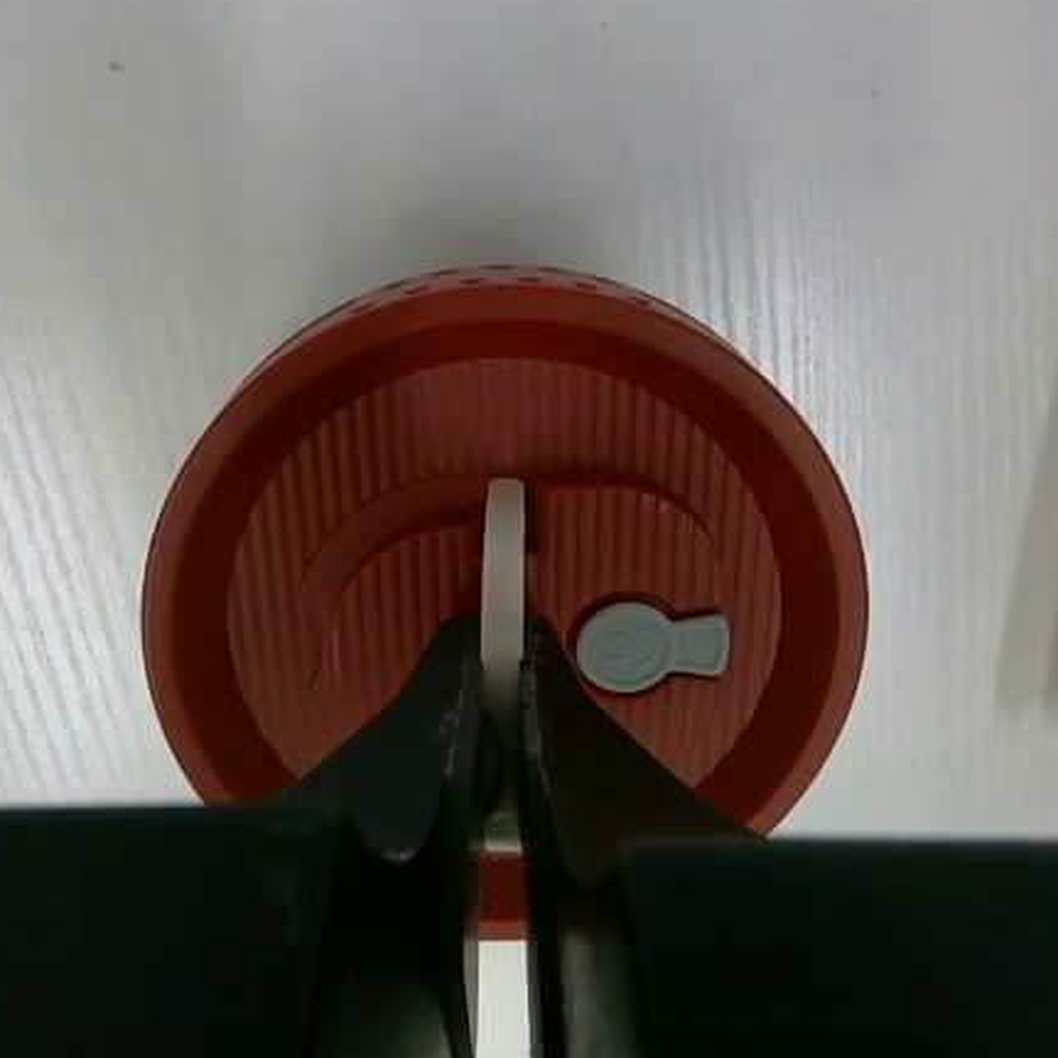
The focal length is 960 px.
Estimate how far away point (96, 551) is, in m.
0.222
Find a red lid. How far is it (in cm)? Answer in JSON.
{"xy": [322, 514], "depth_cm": 14.6}
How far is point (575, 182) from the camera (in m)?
0.201
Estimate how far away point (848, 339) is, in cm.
21.4
